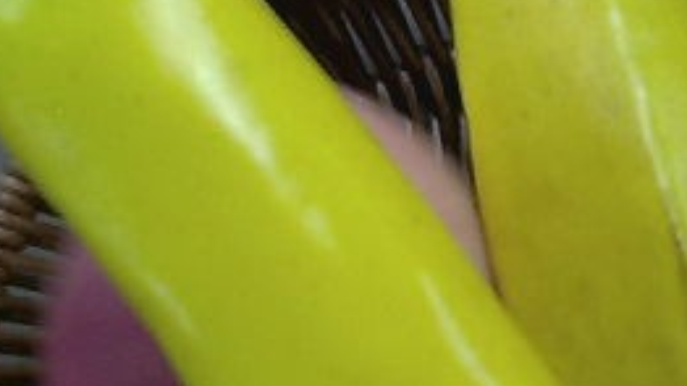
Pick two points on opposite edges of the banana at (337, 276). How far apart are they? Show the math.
Physical size ~ 3.2 cm
Opposite edges: (176, 367), (437, 221)
Size in the image = sqrt((437 - 176)**2 + (367 - 221)**2) = 299 px
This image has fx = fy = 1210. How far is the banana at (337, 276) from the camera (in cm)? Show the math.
Distance from the camera = focal length * physical size / size in the image = 1210 * 3.2 / 299 = 12.9 cm
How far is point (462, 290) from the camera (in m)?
0.131
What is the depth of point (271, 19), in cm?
14.5
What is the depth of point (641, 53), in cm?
16.0
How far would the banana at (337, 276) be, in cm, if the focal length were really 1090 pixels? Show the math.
Distance from the camera = focal length * physical size / size in the image = 1090 * 3.2 / 299 = 11.7 cm
